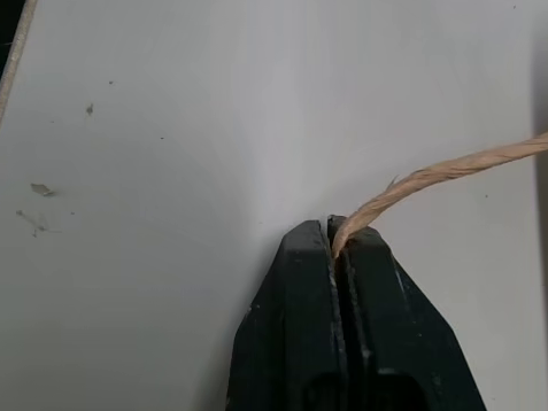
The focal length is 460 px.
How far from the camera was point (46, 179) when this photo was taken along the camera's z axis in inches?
3.38

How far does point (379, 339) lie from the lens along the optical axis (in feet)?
0.206

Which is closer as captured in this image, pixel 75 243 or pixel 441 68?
pixel 75 243

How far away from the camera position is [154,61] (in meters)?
0.098

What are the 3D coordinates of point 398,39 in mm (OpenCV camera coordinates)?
(33, -45, 120)

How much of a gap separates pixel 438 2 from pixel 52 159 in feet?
0.362

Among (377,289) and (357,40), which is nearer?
(377,289)

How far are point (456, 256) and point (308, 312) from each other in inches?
2.24

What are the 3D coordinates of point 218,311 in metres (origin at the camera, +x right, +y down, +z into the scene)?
(-0.011, 0.021, 0.091)

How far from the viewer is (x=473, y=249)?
11.1cm

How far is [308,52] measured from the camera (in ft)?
0.362

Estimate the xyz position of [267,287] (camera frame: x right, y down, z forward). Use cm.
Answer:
(-0.1, 1.4, 7.7)

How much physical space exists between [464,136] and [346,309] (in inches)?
2.79

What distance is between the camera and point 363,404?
0.202 feet

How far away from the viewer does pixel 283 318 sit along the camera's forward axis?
0.220 feet

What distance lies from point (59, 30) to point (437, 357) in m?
0.090

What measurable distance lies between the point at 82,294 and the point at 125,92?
4.2cm

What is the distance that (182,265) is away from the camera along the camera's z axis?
0.091 metres

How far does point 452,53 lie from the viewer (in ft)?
0.414
